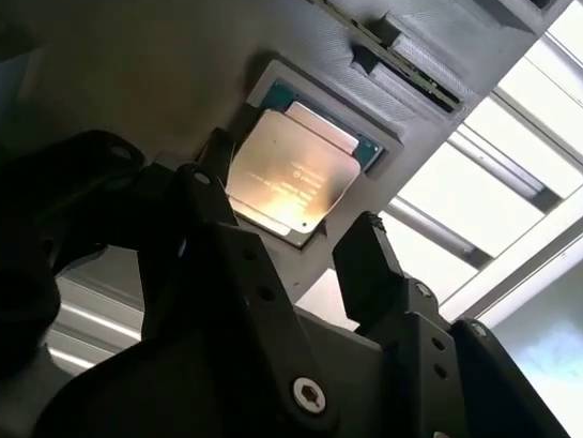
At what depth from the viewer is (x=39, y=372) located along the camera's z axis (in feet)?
0.198

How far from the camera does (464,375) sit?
10.4 centimetres

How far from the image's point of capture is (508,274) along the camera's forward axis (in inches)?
8.52

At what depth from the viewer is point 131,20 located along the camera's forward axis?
13.7cm

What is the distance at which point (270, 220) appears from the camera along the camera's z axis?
6.55 inches

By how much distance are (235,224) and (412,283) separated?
54 millimetres

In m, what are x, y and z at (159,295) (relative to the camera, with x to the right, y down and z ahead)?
(-0.030, 0.017, 0.096)

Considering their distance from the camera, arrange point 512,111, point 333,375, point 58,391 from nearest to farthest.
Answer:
point 58,391 < point 333,375 < point 512,111

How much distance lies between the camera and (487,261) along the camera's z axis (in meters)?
0.212

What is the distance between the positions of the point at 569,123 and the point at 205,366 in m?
0.175

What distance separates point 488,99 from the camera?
166 mm

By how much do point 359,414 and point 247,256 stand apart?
1.42 inches

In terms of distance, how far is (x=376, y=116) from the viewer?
0.520 ft

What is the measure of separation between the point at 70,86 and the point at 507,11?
146 mm

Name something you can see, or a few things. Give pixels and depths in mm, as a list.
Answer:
- cpu (292,176): 155 mm

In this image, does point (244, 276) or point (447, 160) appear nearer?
point (244, 276)

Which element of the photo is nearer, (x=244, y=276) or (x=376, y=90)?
(x=244, y=276)

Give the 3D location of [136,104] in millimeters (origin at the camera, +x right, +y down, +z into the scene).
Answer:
(-57, -42, 153)
